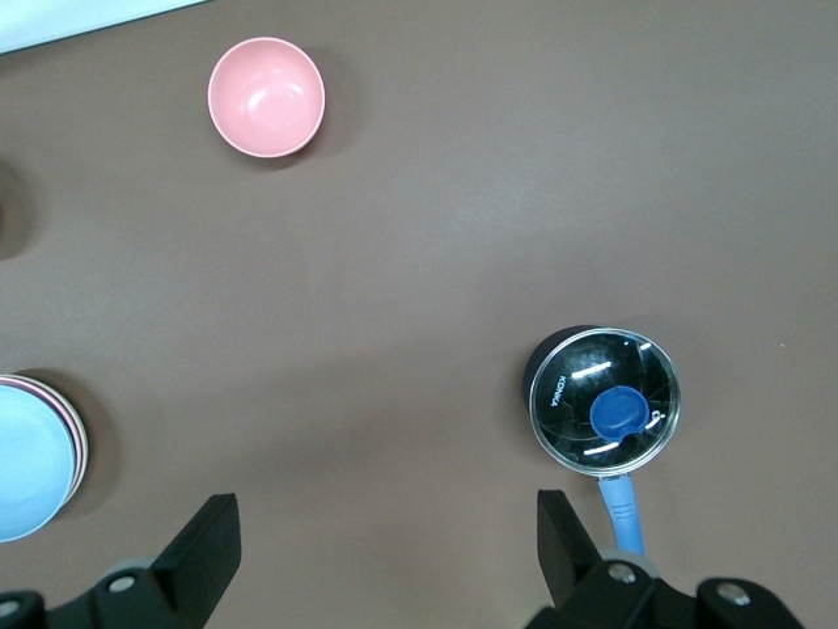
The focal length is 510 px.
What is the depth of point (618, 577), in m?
0.102
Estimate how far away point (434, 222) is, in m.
0.642
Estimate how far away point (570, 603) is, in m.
0.095
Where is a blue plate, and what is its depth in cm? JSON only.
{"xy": [26, 452], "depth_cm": 64.2}
